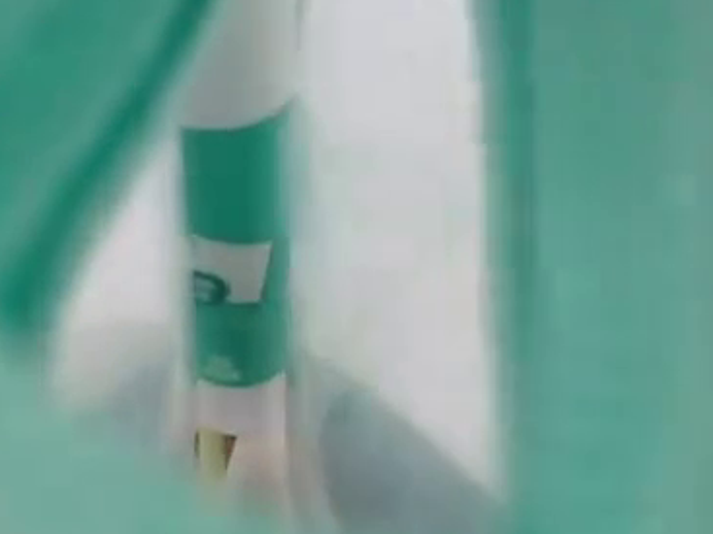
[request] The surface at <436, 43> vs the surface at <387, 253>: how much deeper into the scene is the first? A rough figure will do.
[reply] 51 mm.
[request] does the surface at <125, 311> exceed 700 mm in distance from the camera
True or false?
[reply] False.
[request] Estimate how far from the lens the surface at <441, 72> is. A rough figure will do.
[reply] 340 mm.
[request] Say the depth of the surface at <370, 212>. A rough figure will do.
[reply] 313 mm.
